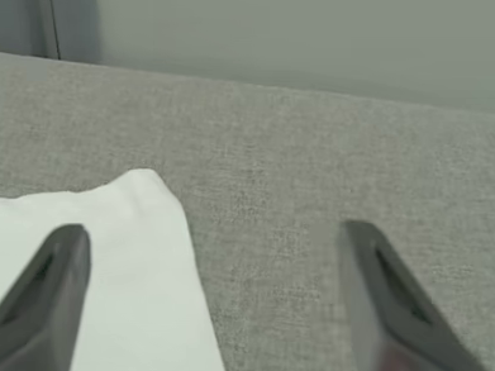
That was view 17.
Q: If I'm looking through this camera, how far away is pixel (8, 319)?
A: around 8.3cm
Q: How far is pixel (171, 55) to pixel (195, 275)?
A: around 41.9cm
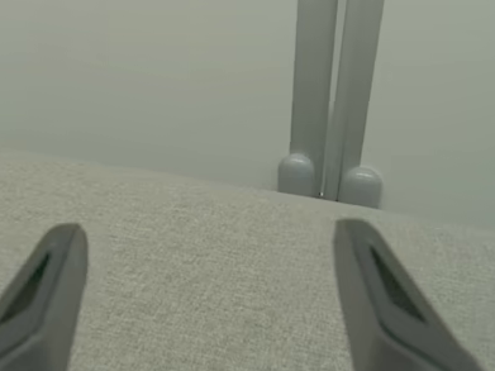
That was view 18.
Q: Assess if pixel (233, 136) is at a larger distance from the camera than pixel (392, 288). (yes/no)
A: yes
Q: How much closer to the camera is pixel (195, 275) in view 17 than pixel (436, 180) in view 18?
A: 42.2cm
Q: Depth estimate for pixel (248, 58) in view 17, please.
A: around 59.6cm
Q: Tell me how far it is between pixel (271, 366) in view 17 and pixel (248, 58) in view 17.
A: around 43.4cm
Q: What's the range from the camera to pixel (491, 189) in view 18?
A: around 62.2cm
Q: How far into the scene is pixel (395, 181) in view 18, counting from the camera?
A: around 64.9cm
